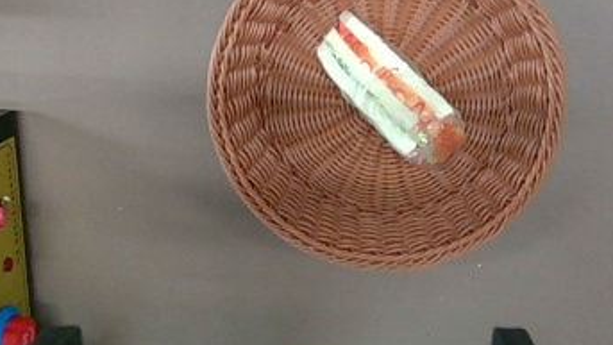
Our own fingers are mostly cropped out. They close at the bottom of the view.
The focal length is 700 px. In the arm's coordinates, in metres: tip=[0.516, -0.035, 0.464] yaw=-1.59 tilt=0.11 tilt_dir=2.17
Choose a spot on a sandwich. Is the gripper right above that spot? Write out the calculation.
Sandwich: pixel (388, 90)
Where the gripper would land: (370, 71)
Gap right in the picture: about 0.014 m
Gap up in the picture: about -0.012 m
Picture right, in the arm's axes = (cos(yaw), sin(yaw)) = (cos(-1.59), sin(-1.59)) = (-0.019, -1.000)
Picture up, in the arm's axes = (-sin(yaw), cos(yaw)) = (1.000, -0.019)
Move = gap right * picture right + gap up * picture up = 0.014 * (-0.019, -1.000) + (-0.012) * (1.000, -0.019) = (-0.012, -0.014) m
New position = tip + move = (0.516, -0.035) + (-0.012, -0.014) = (0.504, -0.049) m
Length of the move = sqrt((-0.012)^2 + (-0.014)^2) = 0.018 m
Lined up (within 0.02 m)? 0.018 < 0.02, so yes
